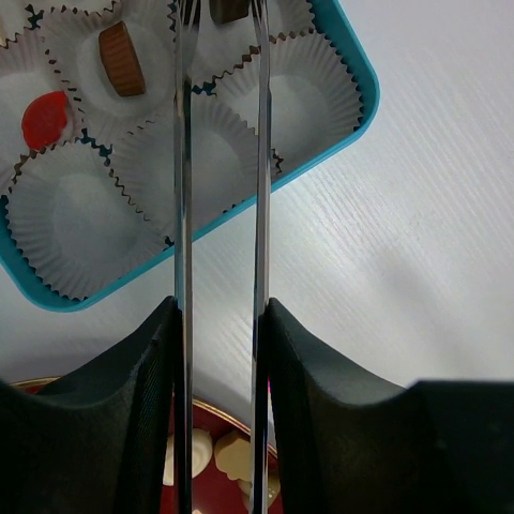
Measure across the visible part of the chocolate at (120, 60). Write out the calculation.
Real span ≈ 1.7 cm
Edges: (104, 66), (136, 56)
Apparent span = √((136 − 104)² + (66 − 56)²) = 34 px
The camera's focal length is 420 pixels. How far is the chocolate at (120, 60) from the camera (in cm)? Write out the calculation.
Depth = focal length × real span ÷ apparent span = 420 × 1.7 ÷ 34 = 21.0 cm
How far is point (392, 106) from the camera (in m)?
0.24
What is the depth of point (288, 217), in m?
0.24
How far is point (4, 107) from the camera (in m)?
0.22
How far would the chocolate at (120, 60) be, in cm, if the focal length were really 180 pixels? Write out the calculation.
Depth = focal length × real span ÷ apparent span = 180 × 1.7 ÷ 34 = 9.0 cm
